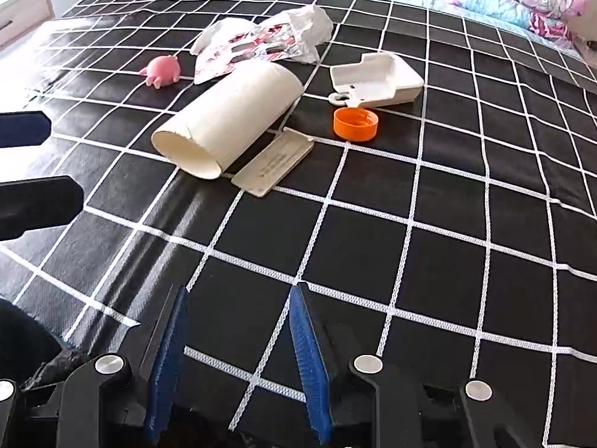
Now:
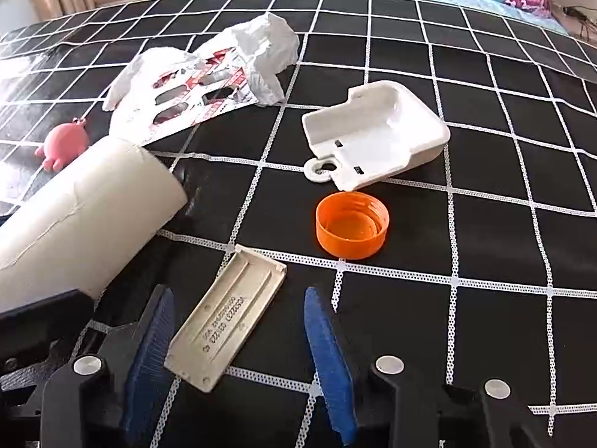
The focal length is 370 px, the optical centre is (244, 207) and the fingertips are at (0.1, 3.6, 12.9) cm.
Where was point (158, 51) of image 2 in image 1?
[233, 20]
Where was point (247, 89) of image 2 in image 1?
[296, 47]
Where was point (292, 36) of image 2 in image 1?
[329, 22]
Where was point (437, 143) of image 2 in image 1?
[414, 86]
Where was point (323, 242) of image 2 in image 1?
[336, 129]
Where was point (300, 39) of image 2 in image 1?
[334, 26]
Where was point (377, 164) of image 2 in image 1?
[374, 96]
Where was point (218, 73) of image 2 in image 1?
[276, 37]
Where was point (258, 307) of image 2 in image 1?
[295, 159]
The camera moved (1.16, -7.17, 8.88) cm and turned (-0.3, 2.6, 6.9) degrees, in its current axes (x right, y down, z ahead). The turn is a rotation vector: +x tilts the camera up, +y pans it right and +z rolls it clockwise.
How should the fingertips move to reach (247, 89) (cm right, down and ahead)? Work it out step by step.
Match in image 1: (296, 47)
Lens distortion: too large to triangulate
Estimated depth ~ 19.1 cm
Right of the camera ~ 0.2 cm
Down from the camera ~ -6.4 cm
From the fingertips = (right, down, depth) - fingertips = (0.2, -6.4, 19.1) - (0.1, 3.6, 12.9) = (0.1, -10.0, 6.2) cm
Between the fingers? no
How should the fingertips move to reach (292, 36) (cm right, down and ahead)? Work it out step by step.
Match in image 1: (329, 22)
Lens distortion: too large to triangulate
Estimated depth ~ 23.2 cm
Right of the camera ~ 3.2 cm
Down from the camera ~ -11.7 cm
From the fingertips = (right, down, depth) - fingertips = (3.2, -11.7, 23.2) - (0.1, 3.6, 12.9) = (3.1, -15.3, 10.3) cm
Between the fingers? no
